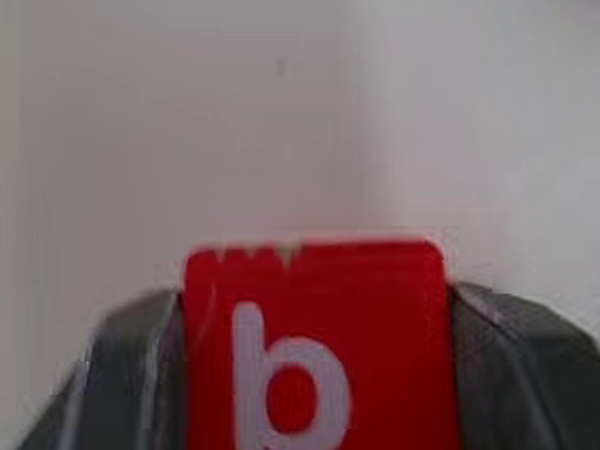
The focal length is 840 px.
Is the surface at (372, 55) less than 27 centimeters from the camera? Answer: Yes
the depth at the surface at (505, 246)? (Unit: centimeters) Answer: 10.6 centimeters
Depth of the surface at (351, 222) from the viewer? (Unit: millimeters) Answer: 110 millimeters
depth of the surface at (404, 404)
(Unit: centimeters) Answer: 9.0 centimeters
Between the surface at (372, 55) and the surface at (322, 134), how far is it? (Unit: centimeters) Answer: 1.3 centimeters
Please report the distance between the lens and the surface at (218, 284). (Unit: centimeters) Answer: 9.5 centimeters
